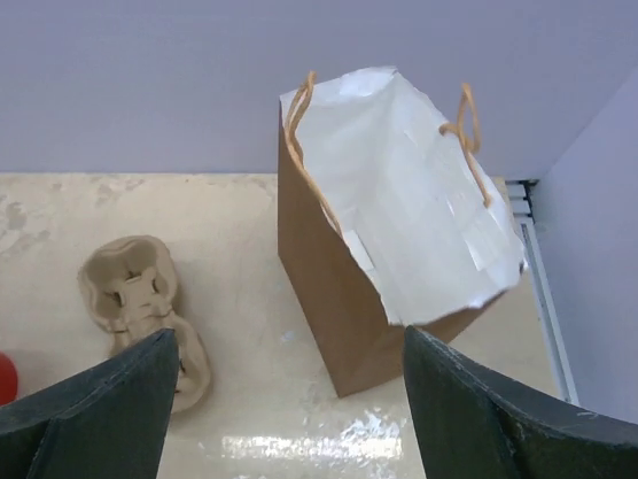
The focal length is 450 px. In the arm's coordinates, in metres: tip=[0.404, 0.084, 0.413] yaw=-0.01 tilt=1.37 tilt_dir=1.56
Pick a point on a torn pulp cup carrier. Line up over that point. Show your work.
Torn pulp cup carrier: pixel (127, 280)
Spot straight below the gripper: (293, 466)
Offset right in the image ≈ -0.201 m
Offset up in the image ≈ 0.206 m
Image right, in the arm's axes = (cos(yaw), sin(yaw)) = (cos(-0.01), sin(-0.01)) = (1.000, -0.010)
Image up, in the arm's axes = (-sin(yaw), cos(yaw)) = (0.010, 1.000)
Move = offset right · image right + offset up · image up = -0.201 · (1.000, -0.010) + 0.206 · (0.010, 1.000) = (-0.199, 0.208) m
Goal = tip + move = (0.404, 0.084) + (-0.199, 0.208) = (0.205, 0.292) m
Distance to move = √((-0.199)² + 0.208²) = 0.288 m
Lined up before the move (within 0.02 m)? 0.288 ≥ 0.02, so no
